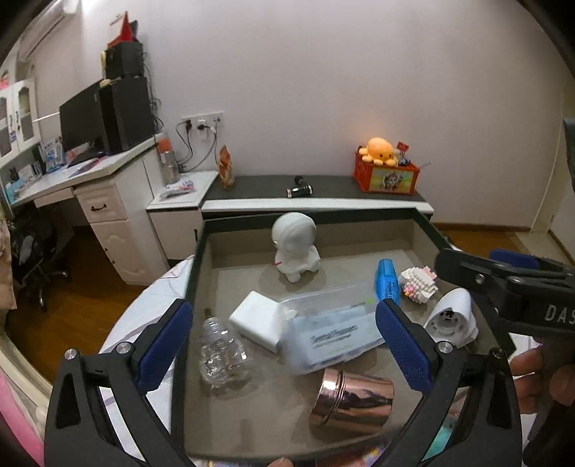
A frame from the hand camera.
Input: So how far away from us is the dark-rimmed tray near (194,273) in this picture?
Output: 19.1 cm
Input: How far off is the point at (243,124) from whoever took this picture?
Output: 107.7 cm
Input: Which is further into the scene, the blue marker near (386,284) or the white block near (257,320)?
Output: the blue marker
Input: Less than 20 cm from the camera: is that where the copper tin near (350,406) is? Answer yes or no.
Output: yes
Input: Distance from the white block near (257,320) to the dark-rimmed tray near (194,273)?
Output: 7.1 cm
Input: Estimate the distance that separates the copper tin near (350,406) and the blue marker near (386,284).
Output: 14.2 cm
Input: How far off is the point at (347,324) from whoever took this picture?
Output: 15.6 cm
